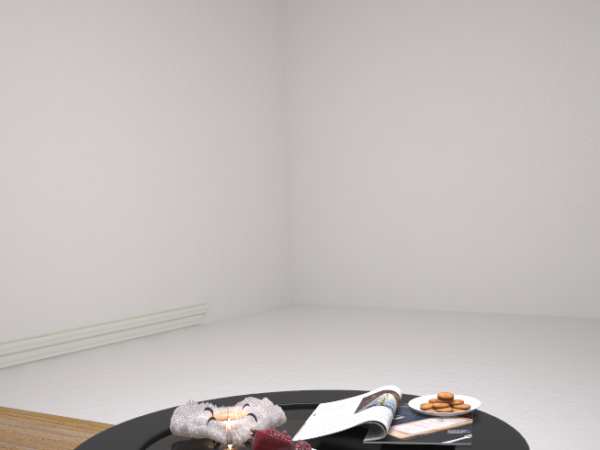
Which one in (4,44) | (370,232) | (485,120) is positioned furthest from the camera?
(370,232)

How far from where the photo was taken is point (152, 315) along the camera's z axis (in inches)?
234

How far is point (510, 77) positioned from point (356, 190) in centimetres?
164

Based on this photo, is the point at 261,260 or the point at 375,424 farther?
the point at 261,260

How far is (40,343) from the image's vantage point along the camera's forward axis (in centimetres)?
513

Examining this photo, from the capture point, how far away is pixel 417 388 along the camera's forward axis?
3990 mm

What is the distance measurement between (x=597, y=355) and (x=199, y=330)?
9.54ft

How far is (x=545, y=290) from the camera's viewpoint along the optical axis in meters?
6.17

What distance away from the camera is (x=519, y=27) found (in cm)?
619

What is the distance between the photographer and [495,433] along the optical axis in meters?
1.68

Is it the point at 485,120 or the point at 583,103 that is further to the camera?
the point at 485,120

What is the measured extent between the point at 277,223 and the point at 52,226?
96.0 inches

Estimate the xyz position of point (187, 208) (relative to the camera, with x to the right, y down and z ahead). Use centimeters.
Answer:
(-86, -13, 630)

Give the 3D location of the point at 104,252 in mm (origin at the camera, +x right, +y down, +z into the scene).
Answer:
(-1327, 185, 5604)

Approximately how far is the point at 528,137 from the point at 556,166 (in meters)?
0.31

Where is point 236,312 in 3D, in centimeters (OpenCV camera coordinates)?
(-52, 73, 678)

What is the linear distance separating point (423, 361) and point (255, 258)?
8.69 feet

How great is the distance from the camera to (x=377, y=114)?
6.92 metres

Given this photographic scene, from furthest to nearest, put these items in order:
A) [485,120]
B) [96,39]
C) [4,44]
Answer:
1. [485,120]
2. [96,39]
3. [4,44]

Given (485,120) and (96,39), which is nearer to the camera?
(96,39)

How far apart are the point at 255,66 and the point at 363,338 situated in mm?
2759

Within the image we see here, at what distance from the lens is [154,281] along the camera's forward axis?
6.00 metres

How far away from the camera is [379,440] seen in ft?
5.44
